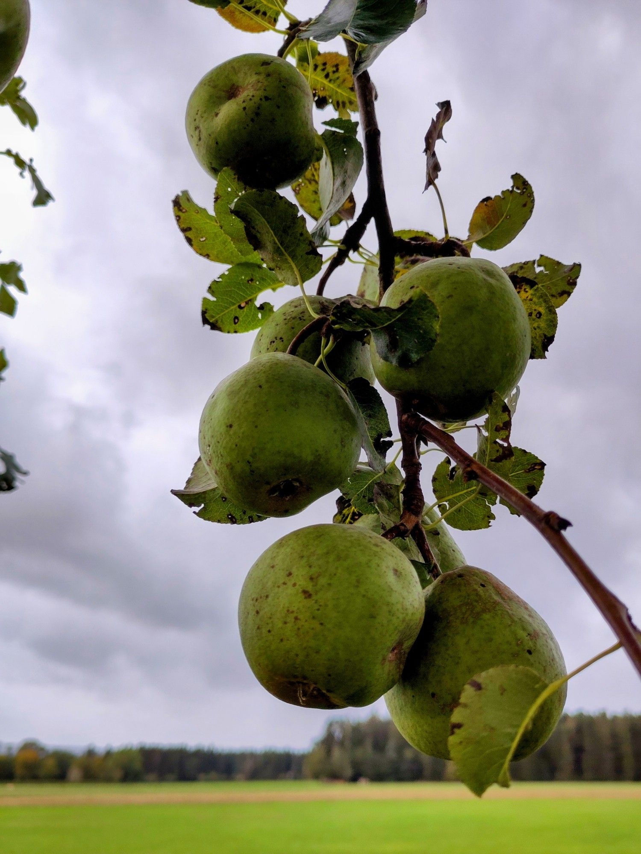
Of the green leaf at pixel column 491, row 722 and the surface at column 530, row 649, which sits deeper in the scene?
The surface at column 530, row 649 is deeper.
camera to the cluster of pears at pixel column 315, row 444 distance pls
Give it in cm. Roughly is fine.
38 cm.
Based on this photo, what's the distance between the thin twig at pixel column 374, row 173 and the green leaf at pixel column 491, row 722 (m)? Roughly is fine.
It's about 0.27 m.
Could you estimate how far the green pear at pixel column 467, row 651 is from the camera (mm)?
That's 368 mm.
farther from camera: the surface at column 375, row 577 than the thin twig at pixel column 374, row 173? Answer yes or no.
no
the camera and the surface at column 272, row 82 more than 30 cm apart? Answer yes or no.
yes
